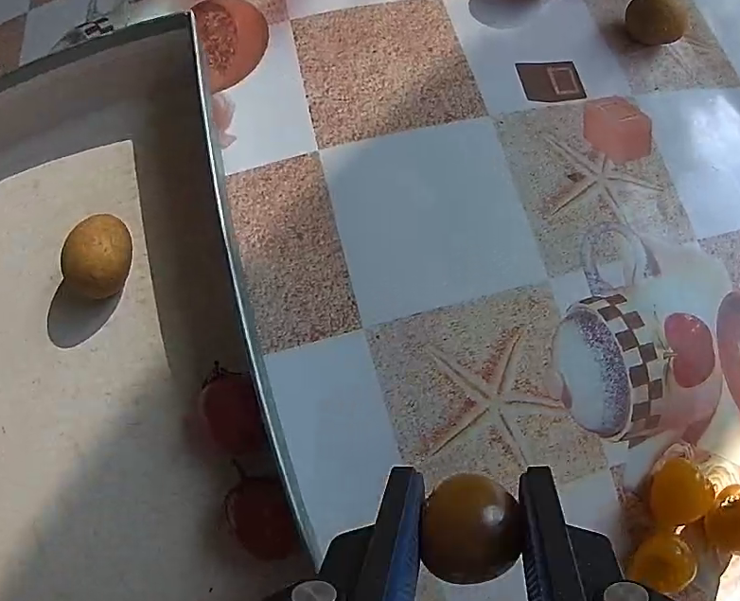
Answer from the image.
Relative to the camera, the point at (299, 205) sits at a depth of 19.7 cm.
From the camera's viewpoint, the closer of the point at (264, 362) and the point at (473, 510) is the point at (473, 510).
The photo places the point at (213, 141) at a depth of 17.0 cm.
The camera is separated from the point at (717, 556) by 16.1 cm.
